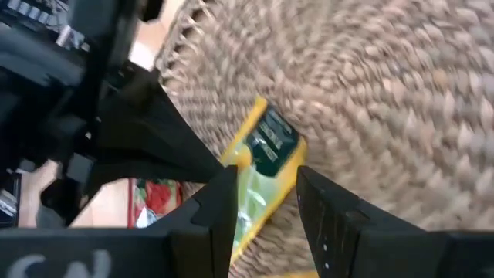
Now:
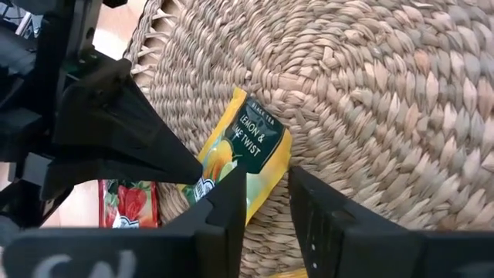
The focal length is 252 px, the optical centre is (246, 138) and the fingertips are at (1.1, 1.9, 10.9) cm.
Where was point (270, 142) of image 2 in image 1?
[287, 149]
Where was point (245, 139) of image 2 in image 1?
[264, 145]
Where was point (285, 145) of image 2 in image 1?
[301, 152]
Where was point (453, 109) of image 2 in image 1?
[469, 127]
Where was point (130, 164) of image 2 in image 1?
[158, 165]
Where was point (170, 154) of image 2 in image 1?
[194, 156]
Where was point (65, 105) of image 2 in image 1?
[108, 113]
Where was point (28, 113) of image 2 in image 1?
[76, 119]
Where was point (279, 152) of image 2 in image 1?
[294, 158]
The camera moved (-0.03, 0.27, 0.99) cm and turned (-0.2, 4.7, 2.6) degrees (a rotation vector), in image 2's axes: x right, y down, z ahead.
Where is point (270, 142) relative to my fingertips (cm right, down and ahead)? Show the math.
Match in image 1: (287, 149)
Lens distortion: small
Corrected for the turn = (287, 149) rotated by (0.2, -4.7, -2.6) degrees = (266, 147)
Disparity in y = 147 - 142 = 5 px, too small to triangulate
Depth by eye ~ 12.7 cm
Right of the camera = (x - centre x) * depth / focal length = (270 - 246) * 12.7 / 252 = 1.2 cm
Down from the camera = (y - centre y) * depth / focal length = (142 - 138) * 12.7 / 252 = 0.2 cm
Offset = (right, down, depth) - fingertips = (1.2, 0.2, 12.7) - (1.1, 1.9, 10.9) = (0.1, -1.7, 1.8) cm
Would closing now pinch that exact spot? no
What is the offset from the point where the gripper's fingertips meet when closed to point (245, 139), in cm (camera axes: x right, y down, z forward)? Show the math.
Match in image 1: (264, 145)
Lens distortion: small
Corrected for the turn = (264, 145) rotated by (0.2, -4.7, -2.6) degrees = (244, 144)
Disparity in y = 144 - 139 = 5 px, too small to triangulate
Depth by eye ~ 13.7 cm
Right of the camera = (x - centre x) * depth / focal length = (245 - 246) * 13.7 / 252 = -0.1 cm
Down from the camera = (y - centre y) * depth / focal length = (139 - 138) * 13.7 / 252 = 0.1 cm
Offset = (right, down, depth) - fingertips = (-0.1, 0.1, 13.7) - (1.1, 1.9, 10.9) = (-1.2, -1.8, 2.8) cm
Would closing now pinch that exact spot? no
